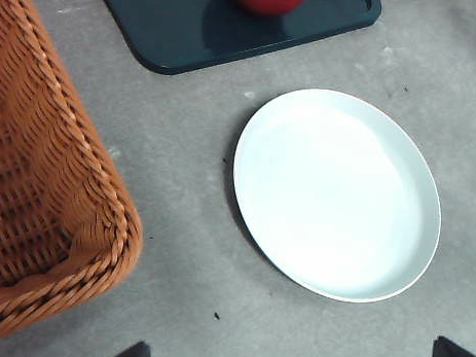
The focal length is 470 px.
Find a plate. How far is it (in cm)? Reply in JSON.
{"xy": [337, 193], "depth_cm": 39.5}
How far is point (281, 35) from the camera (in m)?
0.428
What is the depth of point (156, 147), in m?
0.351
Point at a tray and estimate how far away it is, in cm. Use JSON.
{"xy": [214, 34], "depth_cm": 40.1}
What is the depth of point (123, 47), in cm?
36.8
